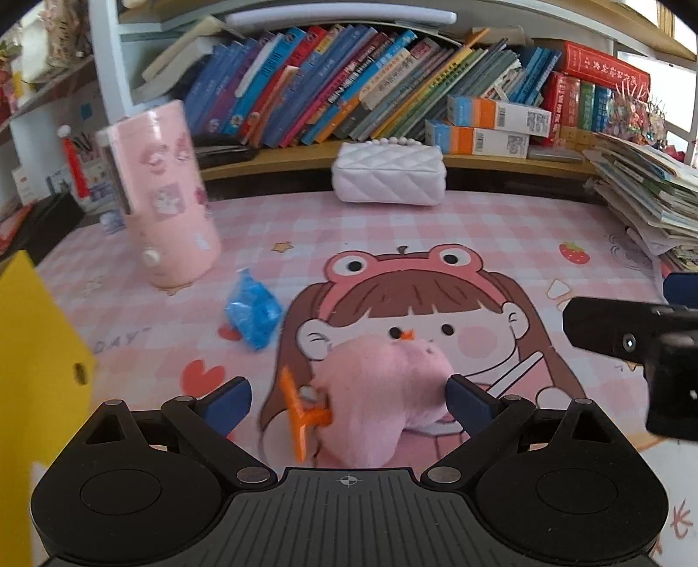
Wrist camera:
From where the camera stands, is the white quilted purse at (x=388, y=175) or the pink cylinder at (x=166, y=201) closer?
pink cylinder
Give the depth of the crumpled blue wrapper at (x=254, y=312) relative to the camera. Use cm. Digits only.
21.1
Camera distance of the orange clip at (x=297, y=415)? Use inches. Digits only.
5.5
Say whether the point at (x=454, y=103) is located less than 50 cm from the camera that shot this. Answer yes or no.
yes
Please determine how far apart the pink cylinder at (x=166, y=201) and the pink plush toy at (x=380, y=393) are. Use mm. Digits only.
224
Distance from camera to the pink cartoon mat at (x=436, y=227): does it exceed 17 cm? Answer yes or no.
yes
